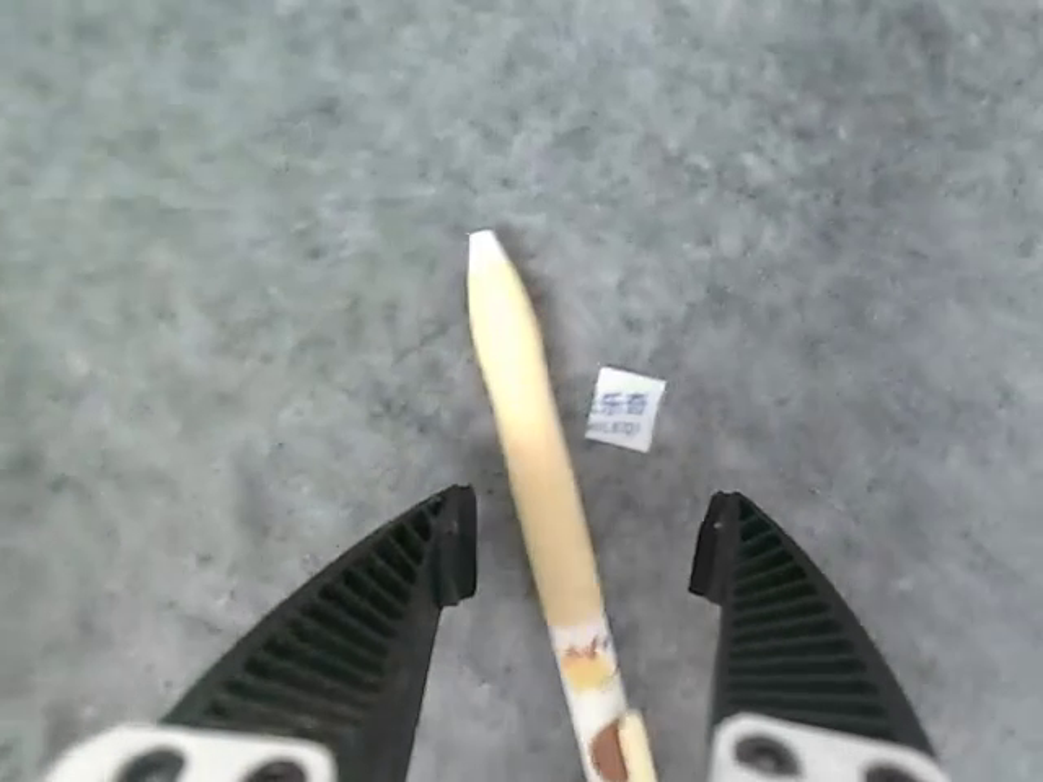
How far is the small white tag at (628, 398) from where the picture was taken, in inches?
=> 5.2
Width across the small white tag at (628, 398), please. Answer in inches.
=> 0.5
